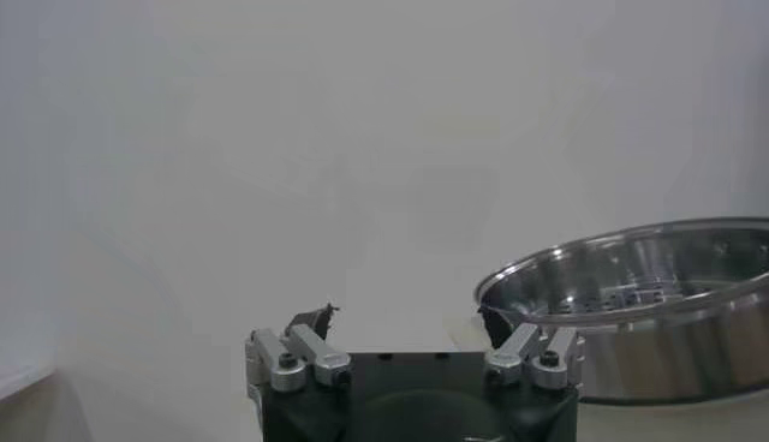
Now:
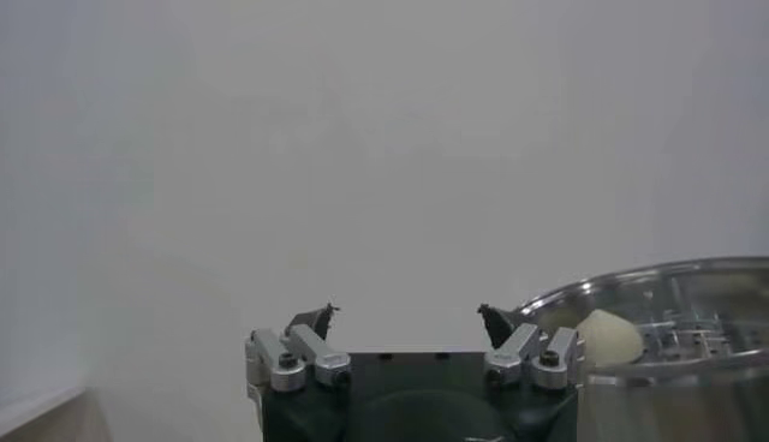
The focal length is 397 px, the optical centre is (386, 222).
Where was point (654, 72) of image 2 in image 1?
[622, 48]
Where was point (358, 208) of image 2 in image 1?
[334, 182]
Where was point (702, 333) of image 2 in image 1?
[662, 292]
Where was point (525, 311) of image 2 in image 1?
[499, 277]
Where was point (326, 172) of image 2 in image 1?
[301, 146]
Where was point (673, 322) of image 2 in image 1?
[636, 284]
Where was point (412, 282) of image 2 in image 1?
[389, 256]
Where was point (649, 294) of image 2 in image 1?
[615, 259]
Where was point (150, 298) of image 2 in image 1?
[122, 276]
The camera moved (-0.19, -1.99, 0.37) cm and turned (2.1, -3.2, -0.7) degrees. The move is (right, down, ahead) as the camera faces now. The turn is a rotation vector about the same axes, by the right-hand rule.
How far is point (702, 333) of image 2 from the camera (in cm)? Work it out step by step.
Same point in image 1: (662, 292)
Lens distortion: small
Without the rotation = (662, 292) rotated by (-2.1, 3.2, 0.7) degrees = (698, 314)
Disparity in y = 314 - 333 = -19 px
Pixels from centre = 314 - 222 = 92 px
Depth = (focal length * move down - pixels from centre * move ahead) / disparity = (397 * (-1.99) - 92 * 0.37) / (-19) = (-790.03 - 34.04) / (-19) = -824.07 / (-19) = 43.4 cm
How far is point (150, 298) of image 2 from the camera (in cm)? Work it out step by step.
Same point in image 1: (122, 276)
Lens distortion: small
Without the rotation = (122, 276) rotated by (-2.1, 3.2, 0.7) degrees = (151, 286)
Disparity in y = 286 - 298 = -12 px
Pixels from centre = 286 - 222 = 64 px
Depth = (focal length * move down - pixels from centre * move ahead) / disparity = (397 * (-1.99) - 64 * 0.37) / (-12) = (-790.03 - 23.68) / (-12) = -813.71 / (-12) = 67.8 cm
